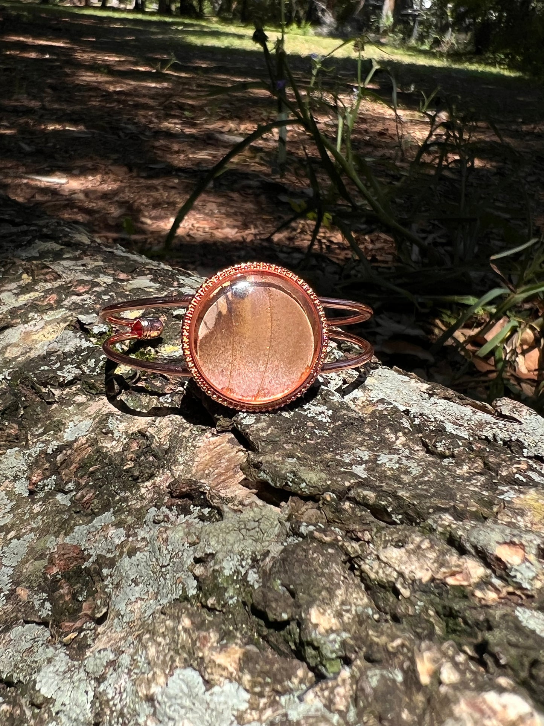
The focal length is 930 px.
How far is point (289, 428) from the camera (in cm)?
18.6
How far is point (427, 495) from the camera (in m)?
0.168
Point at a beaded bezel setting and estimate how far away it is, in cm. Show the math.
Position in the image: (204, 297)
Edge pixels: (239, 265), (262, 410)
Size in the image = sqrt((262 - 239)^2 + (410 - 265)^2) = 147 px
True size ≈ 3.1 cm
Depth = focal length * true size / size in the image = 930 * 3.1 / 147 = 19.6 cm
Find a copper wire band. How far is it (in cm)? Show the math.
Position in the image: (186, 299)
Edge pixels: (99, 317), (369, 343)
Size in the image = sqrt((369 - 99)^2 + (343 - 317)^2) = 271 px
True size ≈ 6.1 cm
Depth = focal length * true size / size in the image = 930 * 6.1 / 271 = 20.9 cm
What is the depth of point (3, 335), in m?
0.214
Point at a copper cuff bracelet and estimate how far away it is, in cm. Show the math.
Position in the image: (248, 335)
Edge pixels: (113, 335), (372, 347)
Size in the image = sqrt((372 - 113)^2 + (347 - 335)^2) = 259 px
True size ≈ 5.5 cm
Depth = focal length * true size / size in the image = 930 * 5.5 / 259 = 19.7 cm
